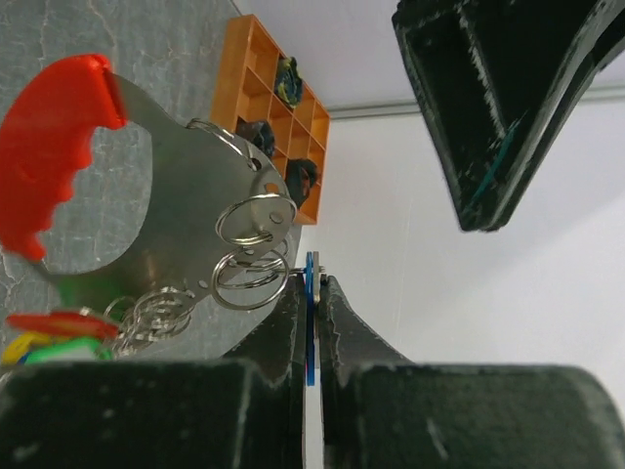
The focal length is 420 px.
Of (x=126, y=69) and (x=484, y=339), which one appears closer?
(x=126, y=69)

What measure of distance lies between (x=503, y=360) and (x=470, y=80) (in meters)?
0.723

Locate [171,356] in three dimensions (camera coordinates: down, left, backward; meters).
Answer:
(0.170, 0.197, -0.592)

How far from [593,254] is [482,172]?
29.46 inches

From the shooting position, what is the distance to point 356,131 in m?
1.013

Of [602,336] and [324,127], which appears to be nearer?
[602,336]

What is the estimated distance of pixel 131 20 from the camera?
20.10 inches

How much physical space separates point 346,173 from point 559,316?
52.6 cm

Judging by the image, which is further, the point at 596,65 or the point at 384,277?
the point at 384,277

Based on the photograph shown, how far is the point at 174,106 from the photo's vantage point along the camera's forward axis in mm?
581

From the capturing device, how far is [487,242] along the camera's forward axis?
32.62 inches

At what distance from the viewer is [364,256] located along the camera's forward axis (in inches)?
35.93

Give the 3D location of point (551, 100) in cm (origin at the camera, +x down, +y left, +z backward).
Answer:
(-4.6, -8.1, -14.1)

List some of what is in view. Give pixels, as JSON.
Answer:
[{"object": "blue key", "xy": [309, 332]}]

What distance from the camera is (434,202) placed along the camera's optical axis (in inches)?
35.19

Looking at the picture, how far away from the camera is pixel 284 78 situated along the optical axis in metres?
0.747

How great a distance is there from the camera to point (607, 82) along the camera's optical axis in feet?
2.676

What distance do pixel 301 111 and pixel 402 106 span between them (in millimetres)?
266
